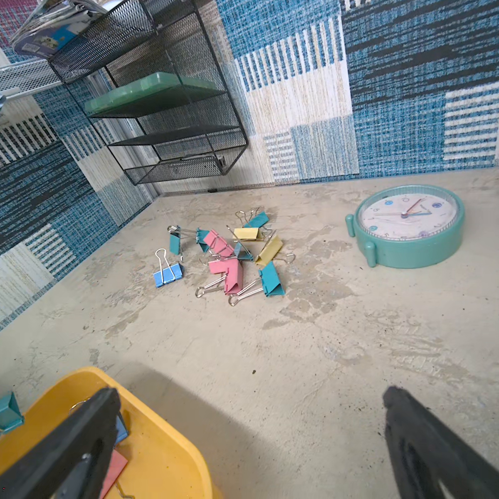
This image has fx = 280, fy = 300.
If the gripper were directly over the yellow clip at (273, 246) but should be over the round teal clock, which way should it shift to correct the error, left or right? Right
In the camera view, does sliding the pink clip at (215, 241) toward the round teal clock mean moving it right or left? Right
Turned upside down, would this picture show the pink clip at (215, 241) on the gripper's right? Yes
